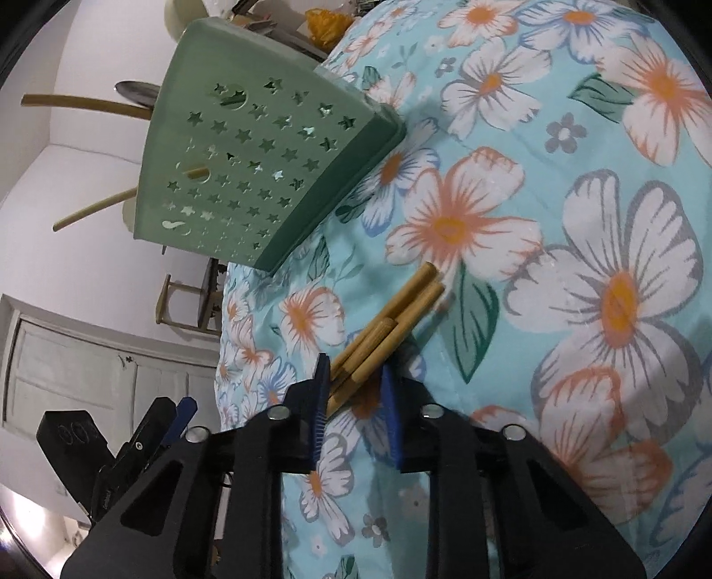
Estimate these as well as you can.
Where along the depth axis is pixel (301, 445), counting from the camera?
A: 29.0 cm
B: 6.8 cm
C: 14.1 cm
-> B
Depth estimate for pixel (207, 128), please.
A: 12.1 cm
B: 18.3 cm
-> A
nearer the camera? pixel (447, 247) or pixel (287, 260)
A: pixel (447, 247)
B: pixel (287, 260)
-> A
